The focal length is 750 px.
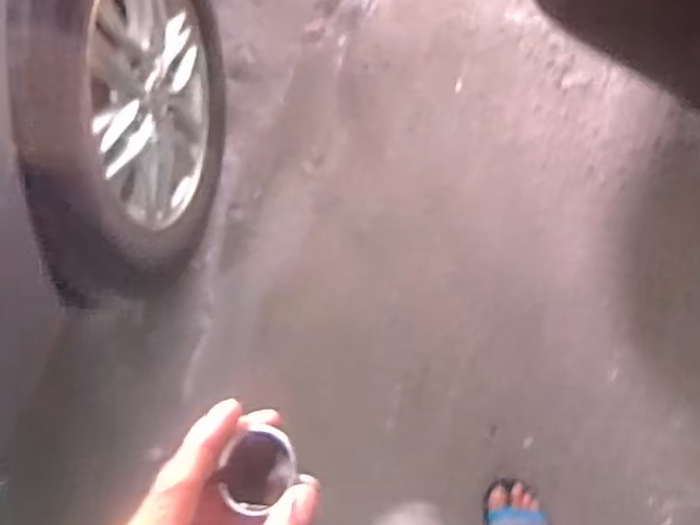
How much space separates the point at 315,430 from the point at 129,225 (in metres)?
0.513

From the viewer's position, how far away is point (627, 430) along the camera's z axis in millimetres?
1330

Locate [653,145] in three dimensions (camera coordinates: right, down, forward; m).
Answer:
(0.615, -0.237, 1.457)

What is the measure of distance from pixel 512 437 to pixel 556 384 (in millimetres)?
132

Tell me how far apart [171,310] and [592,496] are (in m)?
0.898

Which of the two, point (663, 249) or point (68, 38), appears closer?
point (68, 38)

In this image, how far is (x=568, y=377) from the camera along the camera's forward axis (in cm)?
137.9

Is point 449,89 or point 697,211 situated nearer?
point 697,211

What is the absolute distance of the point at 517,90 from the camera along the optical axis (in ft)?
5.084

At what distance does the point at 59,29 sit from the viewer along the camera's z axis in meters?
1.044

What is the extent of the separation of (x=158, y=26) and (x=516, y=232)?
73.0 centimetres

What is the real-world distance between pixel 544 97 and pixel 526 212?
249mm

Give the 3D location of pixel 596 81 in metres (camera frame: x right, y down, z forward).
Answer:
(0.511, -0.375, 1.509)

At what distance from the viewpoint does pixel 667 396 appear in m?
1.341

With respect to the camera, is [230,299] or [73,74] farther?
[230,299]

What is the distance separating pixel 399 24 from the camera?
5.440 feet

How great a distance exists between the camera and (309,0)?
1710mm

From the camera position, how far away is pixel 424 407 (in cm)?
141.6

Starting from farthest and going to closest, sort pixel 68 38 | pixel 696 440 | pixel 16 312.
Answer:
1. pixel 696 440
2. pixel 68 38
3. pixel 16 312

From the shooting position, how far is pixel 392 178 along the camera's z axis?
1581 mm

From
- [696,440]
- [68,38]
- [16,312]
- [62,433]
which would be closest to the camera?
[16,312]

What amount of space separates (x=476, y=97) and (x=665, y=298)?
574 mm

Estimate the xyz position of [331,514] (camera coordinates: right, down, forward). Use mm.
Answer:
(-30, 460, 1374)
